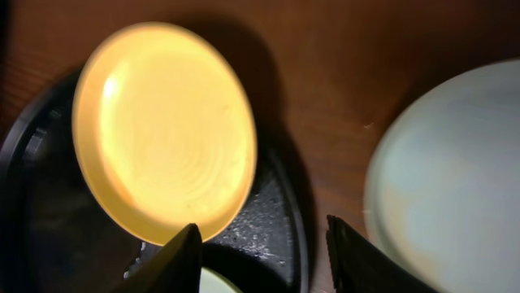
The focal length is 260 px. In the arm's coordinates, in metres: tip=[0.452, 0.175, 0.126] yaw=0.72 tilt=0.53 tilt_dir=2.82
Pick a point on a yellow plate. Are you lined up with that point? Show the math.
Yellow plate: at (165, 135)
Spot straight below the gripper: (302, 190)
Error right in the image ≈ -0.128 m
Error up in the image ≈ 0.047 m
Image right, in the arm's axes = (cos(yaw), sin(yaw)) = (cos(0.72), sin(0.72)) = (0.752, 0.659)
Image up, in the arm's axes = (-sin(yaw), cos(yaw)) = (-0.659, 0.752)
Move = error right * image right + error up * image up = -0.128 * (0.752, 0.659) + 0.047 * (-0.659, 0.752) = (-0.127, -0.049) m
Goal = tip + move = (0.452, 0.175) + (-0.127, -0.049) = (0.325, 0.126) m
Distance to move = sqrt((-0.127)^2 + (-0.049)^2) = 0.136 m
Lined up (within 0.02 m)? 0.136 >= 0.02, so no
